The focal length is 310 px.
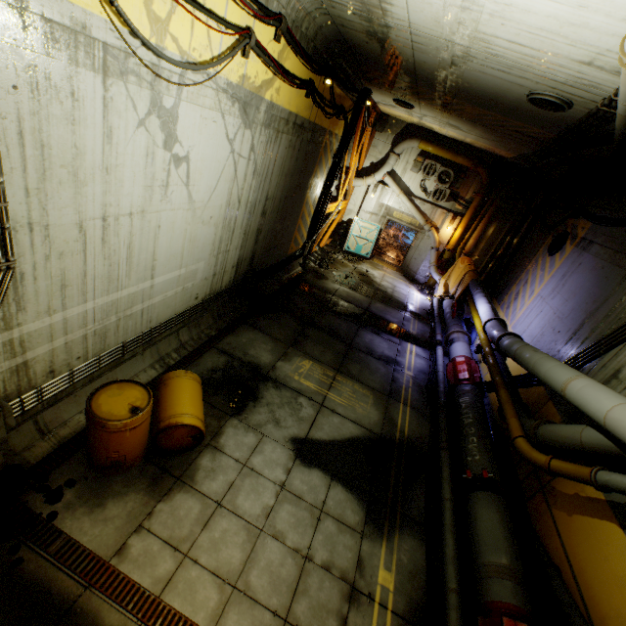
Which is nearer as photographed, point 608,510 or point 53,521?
point 53,521

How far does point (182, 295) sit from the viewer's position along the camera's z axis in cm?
667

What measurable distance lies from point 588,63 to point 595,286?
16.4 ft

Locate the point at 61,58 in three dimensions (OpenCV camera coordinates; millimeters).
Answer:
(-2386, -2414, 2965)

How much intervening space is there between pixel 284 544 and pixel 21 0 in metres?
6.61

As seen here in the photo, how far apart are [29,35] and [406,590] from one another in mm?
7798

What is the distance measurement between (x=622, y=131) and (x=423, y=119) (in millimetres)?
9746

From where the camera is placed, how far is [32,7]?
2637 mm

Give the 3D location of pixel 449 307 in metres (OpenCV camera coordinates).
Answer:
(6.21, -0.24, 14.24)

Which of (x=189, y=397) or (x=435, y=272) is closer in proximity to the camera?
(x=189, y=397)

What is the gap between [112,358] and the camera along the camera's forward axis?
5.53 m

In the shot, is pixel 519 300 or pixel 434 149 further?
pixel 434 149

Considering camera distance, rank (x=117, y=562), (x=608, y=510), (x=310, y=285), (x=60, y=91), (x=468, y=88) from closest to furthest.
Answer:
(x=60, y=91), (x=117, y=562), (x=608, y=510), (x=468, y=88), (x=310, y=285)

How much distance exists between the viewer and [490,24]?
4.36 meters

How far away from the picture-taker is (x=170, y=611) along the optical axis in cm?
364

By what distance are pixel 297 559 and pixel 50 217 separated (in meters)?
5.47

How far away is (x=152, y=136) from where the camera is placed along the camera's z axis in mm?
4246

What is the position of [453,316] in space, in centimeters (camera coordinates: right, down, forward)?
(568, 14, 1266)

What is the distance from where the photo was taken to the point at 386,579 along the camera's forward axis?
4.68 metres

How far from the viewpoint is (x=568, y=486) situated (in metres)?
5.53

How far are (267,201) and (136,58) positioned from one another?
487cm

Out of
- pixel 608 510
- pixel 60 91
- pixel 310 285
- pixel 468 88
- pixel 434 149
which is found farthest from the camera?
pixel 434 149

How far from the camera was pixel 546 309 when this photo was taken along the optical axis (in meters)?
8.88
